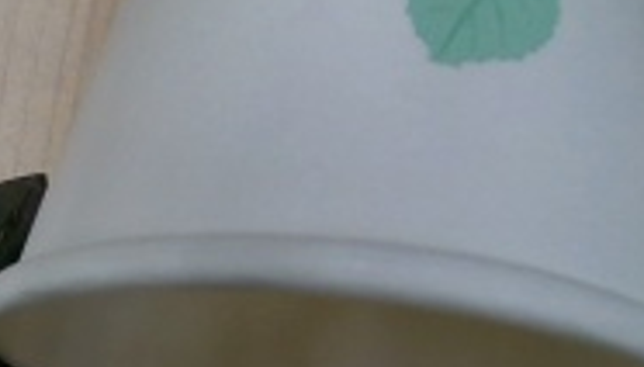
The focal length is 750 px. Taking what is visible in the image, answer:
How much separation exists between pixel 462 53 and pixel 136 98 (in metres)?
0.022

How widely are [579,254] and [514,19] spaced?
16 mm

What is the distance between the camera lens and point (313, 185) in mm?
44

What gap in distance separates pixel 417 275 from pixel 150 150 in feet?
0.062

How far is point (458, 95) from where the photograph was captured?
47mm

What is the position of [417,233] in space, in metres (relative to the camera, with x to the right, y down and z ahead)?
(0.005, 0.003, 0.042)

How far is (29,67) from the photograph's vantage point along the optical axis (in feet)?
0.539

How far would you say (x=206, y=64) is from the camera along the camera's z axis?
5.0 cm

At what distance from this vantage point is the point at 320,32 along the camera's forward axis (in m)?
0.049

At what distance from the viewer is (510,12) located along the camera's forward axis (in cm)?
5.1

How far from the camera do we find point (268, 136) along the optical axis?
0.150 ft

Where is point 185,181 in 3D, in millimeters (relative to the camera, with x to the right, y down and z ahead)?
(-8, 0, 45)

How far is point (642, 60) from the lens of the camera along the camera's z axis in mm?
56

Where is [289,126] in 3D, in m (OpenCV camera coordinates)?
(-0.002, -0.003, 0.046)

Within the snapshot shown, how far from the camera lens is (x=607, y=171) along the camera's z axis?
1.96 inches
